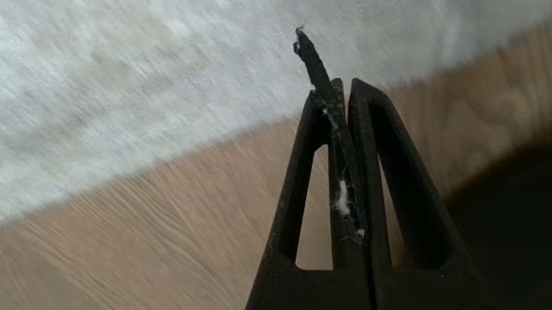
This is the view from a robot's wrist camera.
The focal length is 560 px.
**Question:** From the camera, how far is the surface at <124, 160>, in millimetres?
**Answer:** About 451 millimetres

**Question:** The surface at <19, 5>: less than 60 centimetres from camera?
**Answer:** Yep

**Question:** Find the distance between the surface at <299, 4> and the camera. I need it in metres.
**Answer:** About 0.379 metres

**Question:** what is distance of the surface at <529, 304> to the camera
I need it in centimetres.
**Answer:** About 38.5 centimetres

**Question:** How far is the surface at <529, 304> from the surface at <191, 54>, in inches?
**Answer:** About 11.6 inches

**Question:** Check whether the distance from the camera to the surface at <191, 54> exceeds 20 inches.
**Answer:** Nope

